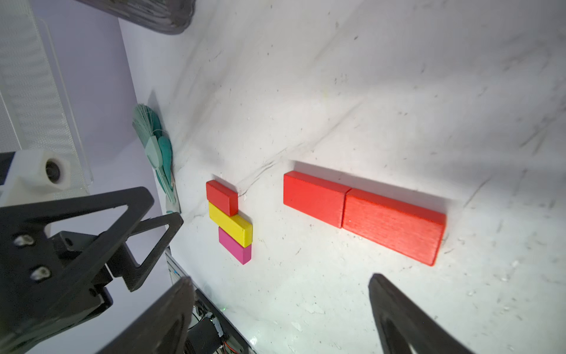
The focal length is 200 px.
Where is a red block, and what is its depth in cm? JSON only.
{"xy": [404, 226], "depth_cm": 12.7}
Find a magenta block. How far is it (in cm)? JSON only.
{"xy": [242, 253], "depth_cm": 27.1}
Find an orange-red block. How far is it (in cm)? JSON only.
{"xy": [221, 196], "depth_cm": 27.6}
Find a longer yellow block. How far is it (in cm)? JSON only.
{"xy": [234, 224], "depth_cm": 26.8}
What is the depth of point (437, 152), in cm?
11.8
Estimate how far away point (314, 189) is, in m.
0.166
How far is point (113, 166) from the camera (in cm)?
51.0
